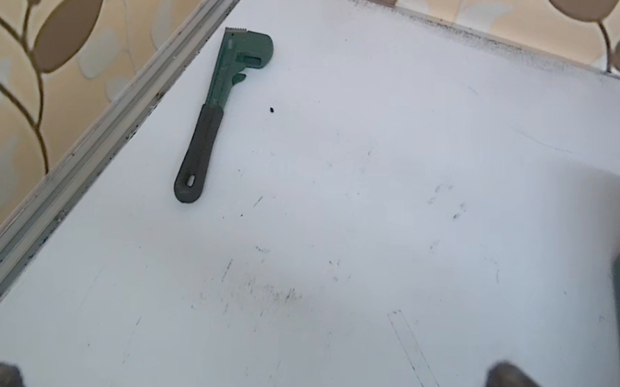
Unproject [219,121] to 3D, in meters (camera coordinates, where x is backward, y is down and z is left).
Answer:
(-0.459, -0.069, 0.094)

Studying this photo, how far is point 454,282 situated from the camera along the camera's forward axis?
0.42m

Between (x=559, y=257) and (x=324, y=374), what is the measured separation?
0.23 m

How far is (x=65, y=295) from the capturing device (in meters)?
0.36

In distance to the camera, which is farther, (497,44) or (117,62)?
(497,44)

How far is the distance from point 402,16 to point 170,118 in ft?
1.09

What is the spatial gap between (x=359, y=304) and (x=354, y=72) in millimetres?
258

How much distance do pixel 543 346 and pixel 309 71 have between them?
1.069ft

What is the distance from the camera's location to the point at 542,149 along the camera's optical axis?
51.4 centimetres

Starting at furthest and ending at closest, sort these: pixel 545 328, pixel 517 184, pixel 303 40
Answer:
pixel 303 40, pixel 517 184, pixel 545 328

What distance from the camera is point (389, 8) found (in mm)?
611

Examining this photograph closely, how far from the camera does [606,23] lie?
0.58m

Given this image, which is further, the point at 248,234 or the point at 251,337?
the point at 248,234

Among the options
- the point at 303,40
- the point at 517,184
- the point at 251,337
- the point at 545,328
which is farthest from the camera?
the point at 303,40

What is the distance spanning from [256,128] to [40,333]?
25.4 centimetres

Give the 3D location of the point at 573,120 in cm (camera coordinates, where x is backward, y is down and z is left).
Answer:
(-54.1, -7.8, -28.4)

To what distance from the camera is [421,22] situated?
0.60 m

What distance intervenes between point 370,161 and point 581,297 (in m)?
0.20

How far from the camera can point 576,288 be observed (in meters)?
0.43

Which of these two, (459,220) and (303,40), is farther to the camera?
(303,40)

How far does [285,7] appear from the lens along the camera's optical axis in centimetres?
59.0

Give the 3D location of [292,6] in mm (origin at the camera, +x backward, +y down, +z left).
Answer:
(-591, -232, 25)

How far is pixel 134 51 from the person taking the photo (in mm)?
516
